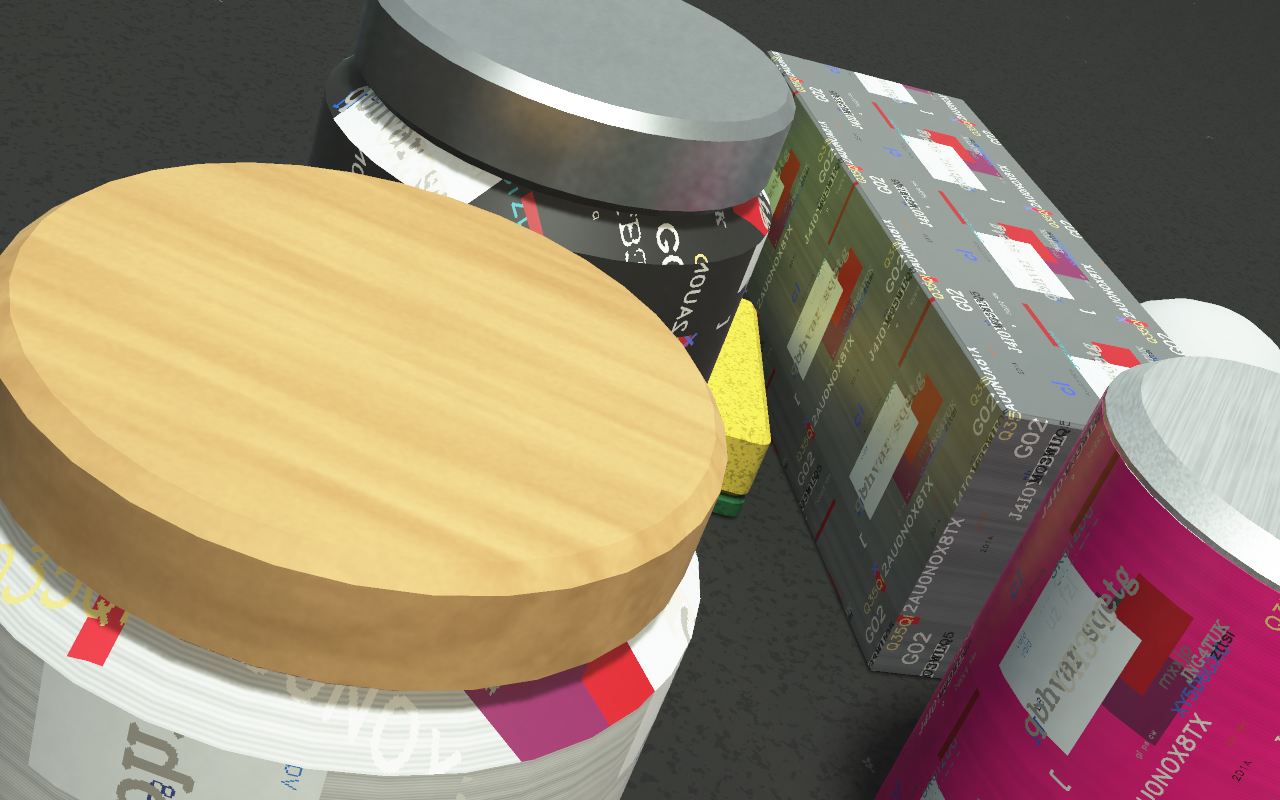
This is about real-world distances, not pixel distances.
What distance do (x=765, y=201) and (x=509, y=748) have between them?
125 millimetres

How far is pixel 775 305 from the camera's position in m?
0.425

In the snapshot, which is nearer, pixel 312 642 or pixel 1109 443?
pixel 312 642

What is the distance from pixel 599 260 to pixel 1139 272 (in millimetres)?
464

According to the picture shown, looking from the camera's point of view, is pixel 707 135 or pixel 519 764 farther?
pixel 707 135

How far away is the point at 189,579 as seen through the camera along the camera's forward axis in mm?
124

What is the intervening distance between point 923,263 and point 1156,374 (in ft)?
0.380

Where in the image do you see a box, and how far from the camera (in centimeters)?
[924, 351], 34.1 centimeters

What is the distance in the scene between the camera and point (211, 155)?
1.473 ft

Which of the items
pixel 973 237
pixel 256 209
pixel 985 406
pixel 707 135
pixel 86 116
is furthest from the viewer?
pixel 86 116

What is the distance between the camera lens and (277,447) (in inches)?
5.18

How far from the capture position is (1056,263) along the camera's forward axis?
15.20 inches

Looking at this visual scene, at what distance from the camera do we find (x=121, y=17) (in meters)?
0.512

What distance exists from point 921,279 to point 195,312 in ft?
0.759

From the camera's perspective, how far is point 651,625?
0.154 m

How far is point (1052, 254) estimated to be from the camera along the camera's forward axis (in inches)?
15.38

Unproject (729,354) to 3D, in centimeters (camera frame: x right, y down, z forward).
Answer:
(2.3, -1.2, 39.2)

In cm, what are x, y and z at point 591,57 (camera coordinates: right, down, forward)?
(-0.7, -4.9, 21.5)
